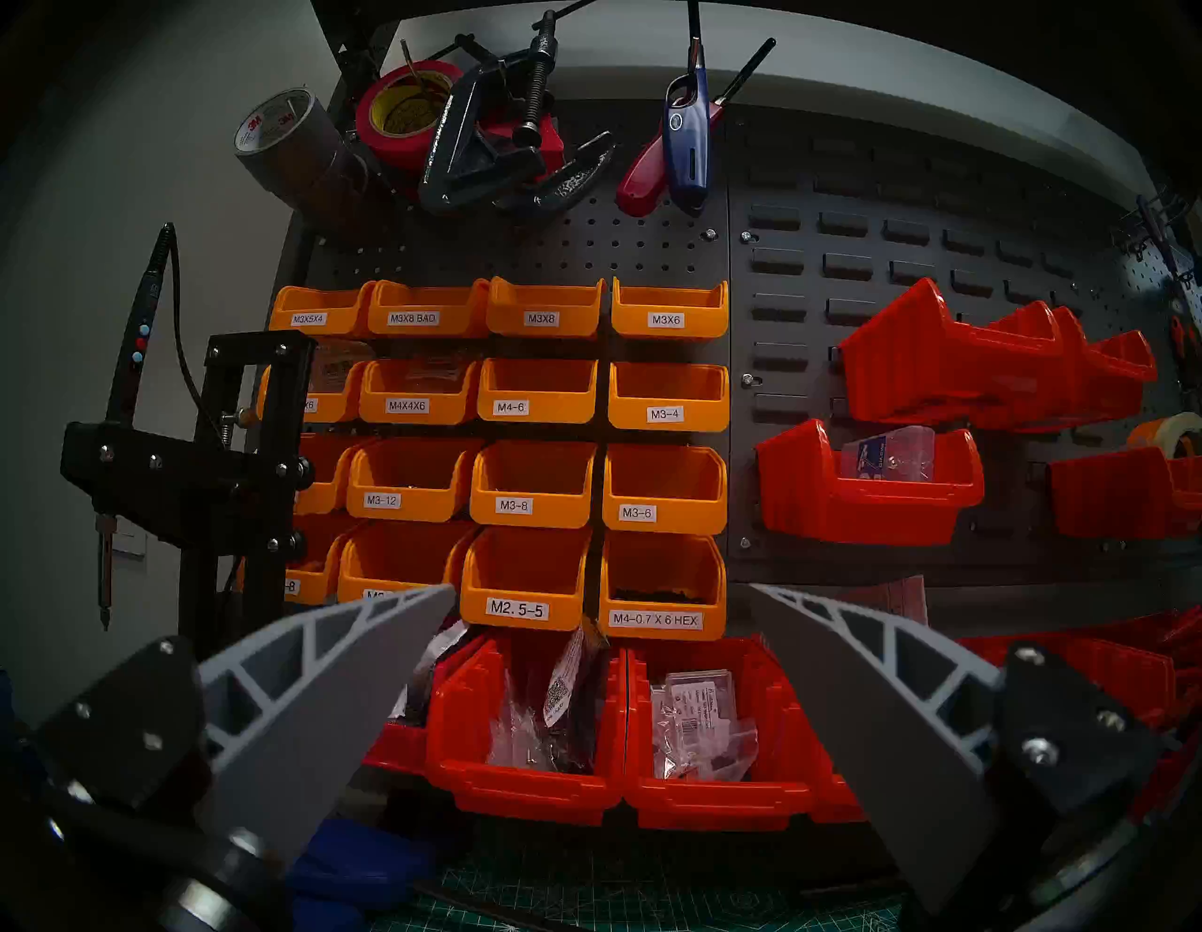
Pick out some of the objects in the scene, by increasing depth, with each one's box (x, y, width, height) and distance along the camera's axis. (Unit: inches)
- red plastic bin: [623, 638, 237, 193]; 9.0 in
- red plastic bin: [363, 636, 122, 140]; 9.3 in
- red plastic bin: [426, 629, 201, 196]; 9.7 in
- green cutting mat: [372, 817, 528, 115]; 10.8 in
- red plastic bin: [756, 419, 228, 127]; 11.7 in
- red plastic bin: [840, 279, 229, 150]; 11.9 in
- grey duct tape roll: [234, 88, 167, 157]; 12.4 in
- orange plastic bin: [460, 527, 132, 103]; 14.8 in
- orange plastic bin: [338, 521, 140, 81]; 14.8 in
- orange plastic bin: [598, 531, 129, 109]; 14.9 in
- orange plastic bin: [294, 433, 76, 82]; 15.3 in
- red tape roll: [356, 61, 106, 111]; 15.3 in
- orange plastic bin: [603, 444, 125, 91]; 15.5 in
- orange plastic bin: [470, 440, 127, 88]; 15.5 in
- orange plastic bin: [347, 437, 136, 85]; 15.7 in
- orange plastic bin: [609, 362, 121, 70]; 15.8 in

